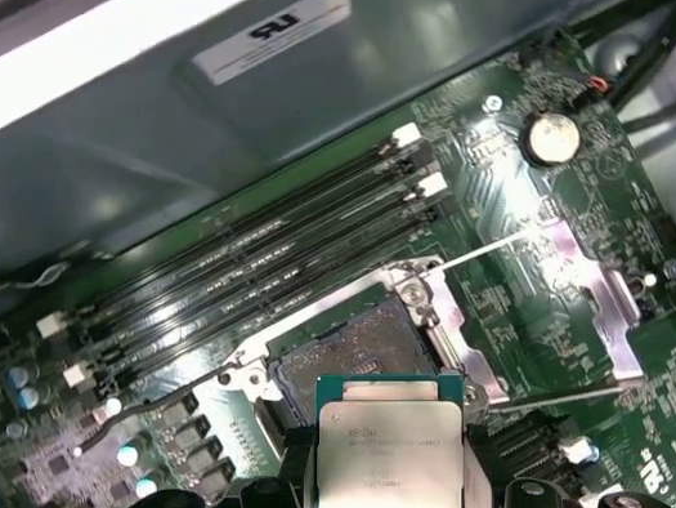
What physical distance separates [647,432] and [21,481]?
0.255 metres

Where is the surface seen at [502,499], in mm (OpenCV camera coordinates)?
(35, 52, 107)

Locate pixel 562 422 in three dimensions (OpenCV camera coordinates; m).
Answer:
(0.083, 0.063, 0.187)

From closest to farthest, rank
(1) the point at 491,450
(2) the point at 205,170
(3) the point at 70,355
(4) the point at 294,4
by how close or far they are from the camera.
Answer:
(4) the point at 294,4, (1) the point at 491,450, (2) the point at 205,170, (3) the point at 70,355

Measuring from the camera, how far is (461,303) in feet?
0.671

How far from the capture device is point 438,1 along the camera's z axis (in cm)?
11.7

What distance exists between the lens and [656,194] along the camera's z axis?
20.3 centimetres

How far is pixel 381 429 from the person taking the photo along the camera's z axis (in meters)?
0.152

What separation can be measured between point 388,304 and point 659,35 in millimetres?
163

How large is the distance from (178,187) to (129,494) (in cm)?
13.0

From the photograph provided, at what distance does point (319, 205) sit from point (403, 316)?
2.14 inches

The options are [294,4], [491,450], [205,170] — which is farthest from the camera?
[205,170]

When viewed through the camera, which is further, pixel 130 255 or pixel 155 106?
pixel 130 255

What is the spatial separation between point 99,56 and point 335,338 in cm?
16.0

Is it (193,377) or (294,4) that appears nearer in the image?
(294,4)

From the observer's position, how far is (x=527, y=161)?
203mm

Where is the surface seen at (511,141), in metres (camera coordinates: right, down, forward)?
(0.070, -0.045, 0.203)

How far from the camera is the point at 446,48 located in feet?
0.528

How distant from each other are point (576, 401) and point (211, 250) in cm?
15.9

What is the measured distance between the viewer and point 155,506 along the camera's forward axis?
105mm

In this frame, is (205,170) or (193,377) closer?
(205,170)

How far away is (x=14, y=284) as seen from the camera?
174mm

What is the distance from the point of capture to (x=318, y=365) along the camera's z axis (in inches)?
7.99
